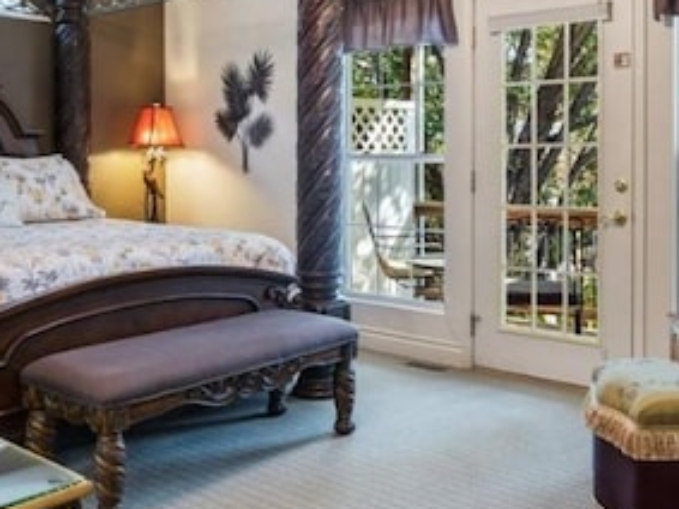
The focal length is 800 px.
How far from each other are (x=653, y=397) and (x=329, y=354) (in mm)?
1375

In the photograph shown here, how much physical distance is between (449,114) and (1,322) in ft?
8.50

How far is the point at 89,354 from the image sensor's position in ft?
9.88

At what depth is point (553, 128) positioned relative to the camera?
411cm

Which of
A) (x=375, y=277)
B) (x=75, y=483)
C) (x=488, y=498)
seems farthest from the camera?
(x=375, y=277)

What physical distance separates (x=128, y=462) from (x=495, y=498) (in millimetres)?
1438

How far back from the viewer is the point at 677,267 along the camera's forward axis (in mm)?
3712

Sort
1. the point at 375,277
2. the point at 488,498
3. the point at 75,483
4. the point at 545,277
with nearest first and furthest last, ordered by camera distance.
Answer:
the point at 75,483
the point at 488,498
the point at 545,277
the point at 375,277

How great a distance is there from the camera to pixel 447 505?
277 cm

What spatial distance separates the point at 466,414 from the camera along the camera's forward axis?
12.2 ft

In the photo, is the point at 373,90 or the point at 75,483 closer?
the point at 75,483

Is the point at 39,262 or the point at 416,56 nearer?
the point at 39,262

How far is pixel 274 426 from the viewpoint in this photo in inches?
143

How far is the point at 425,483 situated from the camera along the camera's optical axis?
9.68 feet

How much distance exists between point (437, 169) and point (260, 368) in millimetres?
2076

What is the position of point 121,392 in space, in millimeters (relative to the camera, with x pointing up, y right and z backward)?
(-433, -690, -2705)

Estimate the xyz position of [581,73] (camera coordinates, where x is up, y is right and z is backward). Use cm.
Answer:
(94, 126, -397)

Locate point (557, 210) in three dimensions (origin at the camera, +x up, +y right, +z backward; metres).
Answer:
(0.24, 1.16, -4.14)

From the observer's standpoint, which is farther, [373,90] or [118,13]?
[118,13]

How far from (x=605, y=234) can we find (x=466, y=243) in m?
0.85

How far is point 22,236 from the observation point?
400 cm

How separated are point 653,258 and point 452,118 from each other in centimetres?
139

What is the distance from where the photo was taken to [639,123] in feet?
12.4
